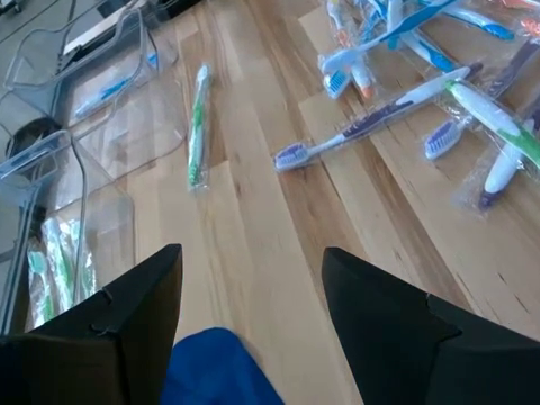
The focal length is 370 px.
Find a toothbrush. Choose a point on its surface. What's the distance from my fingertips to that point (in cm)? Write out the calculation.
Where the fingertips would meet: at (256, 269), depth ≈ 11.0 cm
Toothbrush: at (296, 153), depth ≈ 32.9 cm
Ahead = object depth - fingertip depth = 32.9 - 11.0 = 21.9 cm
Right of the fingertips ≈ 5.6 cm
Down from the fingertips ≈ -6.6 cm
Straight-line distance = sqrt(ahead^2 + right^2 + down^2) = sqrt(21.9^2 + 5.6^2 + (-6.6)^2) = 23.5 cm
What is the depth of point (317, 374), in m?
0.240
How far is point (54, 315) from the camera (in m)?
0.376
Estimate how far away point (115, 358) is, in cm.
5.6
